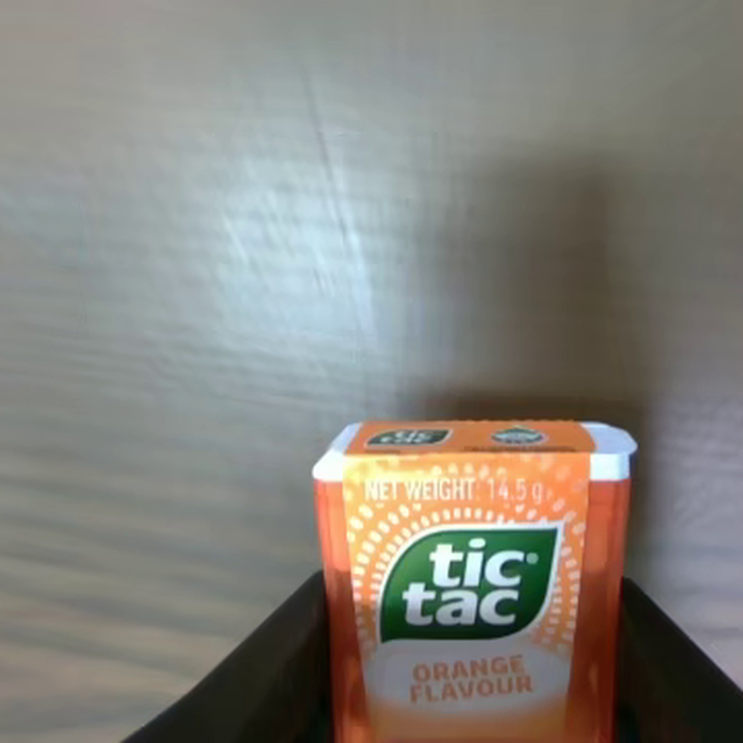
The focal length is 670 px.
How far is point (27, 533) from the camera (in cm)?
14.0
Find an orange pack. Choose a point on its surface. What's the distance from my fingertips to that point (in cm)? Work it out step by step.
Where the fingertips would meet: pixel (462, 620), depth ≈ 9.6 cm
Orange pack: pixel (471, 506), depth ≈ 7.7 cm
Ahead = object depth − fingertip depth = 7.7 − 9.6 = -1.9 cm
Right of the fingertips ≈ 0.1 cm
Down from the fingertips ≈ -2.0 cm
Straight-line distance = √(ahead² + right² + down²) = √((-1.9)² + 0.1² + (-2.0)²) = 2.8 cm
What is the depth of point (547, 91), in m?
0.125
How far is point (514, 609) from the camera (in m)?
0.079
